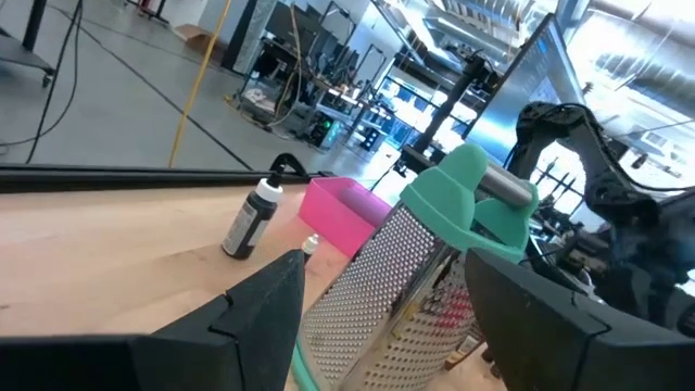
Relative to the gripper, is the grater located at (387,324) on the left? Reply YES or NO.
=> NO
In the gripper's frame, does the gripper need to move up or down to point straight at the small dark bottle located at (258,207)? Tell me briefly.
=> Go down.
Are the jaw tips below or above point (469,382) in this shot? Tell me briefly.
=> The jaw tips appear above point (469,382) in the shot.
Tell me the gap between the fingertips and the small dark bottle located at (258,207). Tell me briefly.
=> Roughly 29.3 cm.
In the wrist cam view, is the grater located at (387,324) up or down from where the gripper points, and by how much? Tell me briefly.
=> Roughly 12.9 cm down.
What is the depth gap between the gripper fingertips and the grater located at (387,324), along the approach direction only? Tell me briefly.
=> 12.7 cm along the approach axis.
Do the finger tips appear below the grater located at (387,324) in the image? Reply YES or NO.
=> NO.
